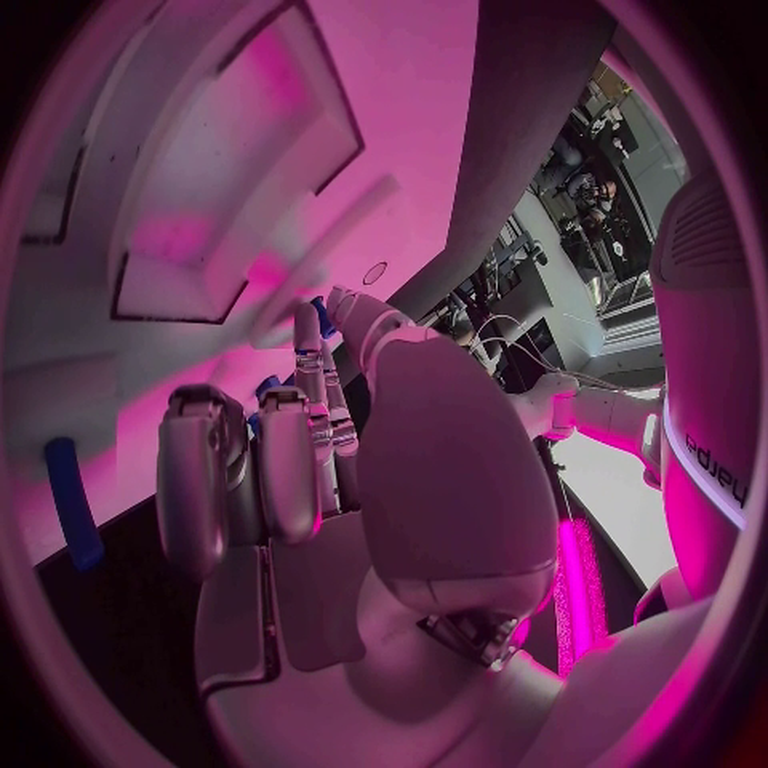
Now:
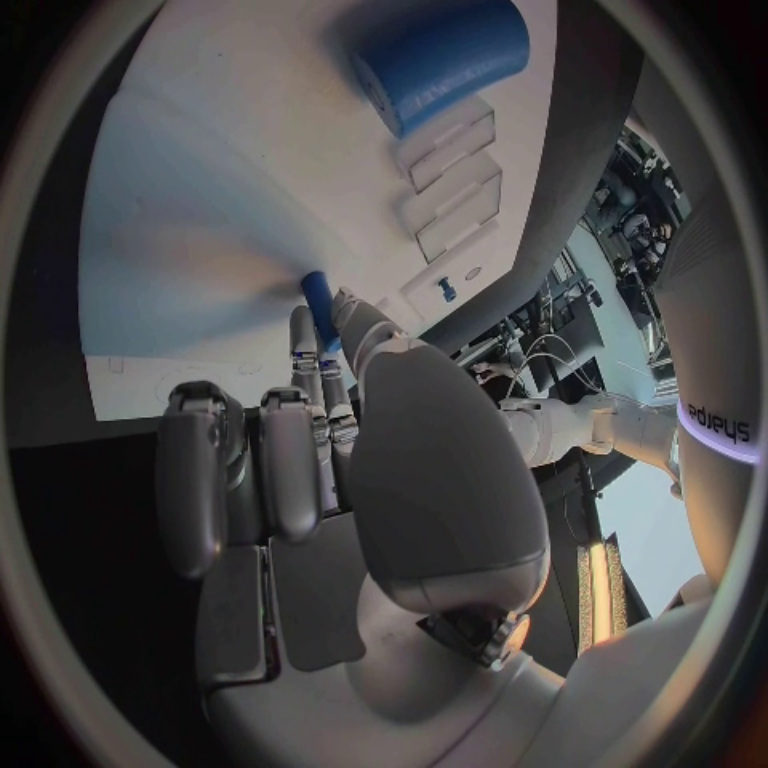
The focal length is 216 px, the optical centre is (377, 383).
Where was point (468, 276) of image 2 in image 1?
[368, 277]
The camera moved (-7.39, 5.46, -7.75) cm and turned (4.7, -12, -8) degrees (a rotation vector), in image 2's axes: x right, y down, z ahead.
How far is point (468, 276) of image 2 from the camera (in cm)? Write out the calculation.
Match in image 1: (368, 277)
Lens distortion: too large to triangulate
Estimated depth: about 23.3 cm
